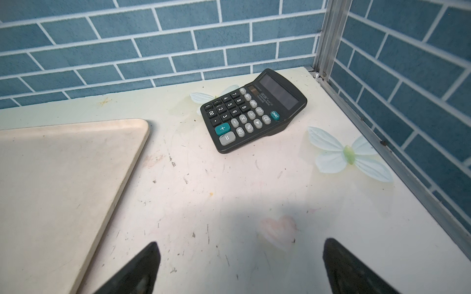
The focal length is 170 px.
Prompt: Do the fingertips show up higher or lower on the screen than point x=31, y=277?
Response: Higher.

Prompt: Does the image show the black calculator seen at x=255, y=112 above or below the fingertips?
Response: Above.

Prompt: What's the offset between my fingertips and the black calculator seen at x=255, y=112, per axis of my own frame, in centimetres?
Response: Right: 2.7 cm, up: 2.4 cm, forward: 19.9 cm.

